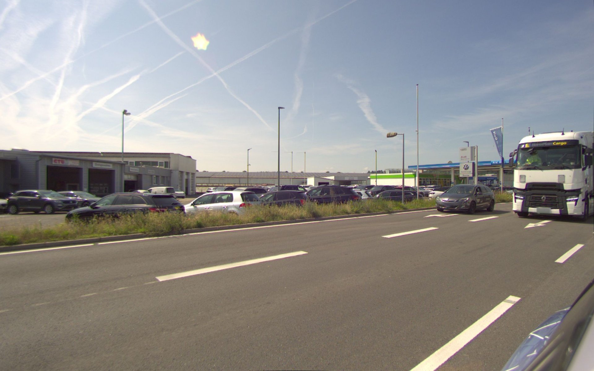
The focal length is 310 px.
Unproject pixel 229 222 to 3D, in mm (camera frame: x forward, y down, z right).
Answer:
(9618, 1210, -1996)

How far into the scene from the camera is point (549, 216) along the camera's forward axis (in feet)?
47.1

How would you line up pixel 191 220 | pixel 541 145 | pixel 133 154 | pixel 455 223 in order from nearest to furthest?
1. pixel 191 220
2. pixel 455 223
3. pixel 541 145
4. pixel 133 154

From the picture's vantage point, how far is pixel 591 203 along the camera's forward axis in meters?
13.6

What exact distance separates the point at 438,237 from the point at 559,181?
8955 mm

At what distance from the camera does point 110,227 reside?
7842 millimetres

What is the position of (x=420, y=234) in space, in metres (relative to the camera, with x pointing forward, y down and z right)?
(8.97, 1.47, 3.73)

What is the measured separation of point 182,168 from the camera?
5725cm

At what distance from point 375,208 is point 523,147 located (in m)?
7.54

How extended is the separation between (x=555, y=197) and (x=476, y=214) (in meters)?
3.08

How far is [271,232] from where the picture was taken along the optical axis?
8.81 m

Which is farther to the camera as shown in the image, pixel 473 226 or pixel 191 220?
pixel 473 226

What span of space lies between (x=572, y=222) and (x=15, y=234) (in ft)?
59.7

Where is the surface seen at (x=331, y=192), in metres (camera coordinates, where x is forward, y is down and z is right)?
(13.62, 0.46, 1.72)

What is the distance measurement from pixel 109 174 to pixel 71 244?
109 ft

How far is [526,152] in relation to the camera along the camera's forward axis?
586 inches

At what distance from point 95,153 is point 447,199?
58035 mm

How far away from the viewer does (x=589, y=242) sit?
8018mm

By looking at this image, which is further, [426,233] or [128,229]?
[426,233]

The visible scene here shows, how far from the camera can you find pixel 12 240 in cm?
630

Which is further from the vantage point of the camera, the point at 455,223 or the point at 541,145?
the point at 541,145

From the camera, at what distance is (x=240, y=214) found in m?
11.2

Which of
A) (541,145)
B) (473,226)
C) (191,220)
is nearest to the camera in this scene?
(191,220)
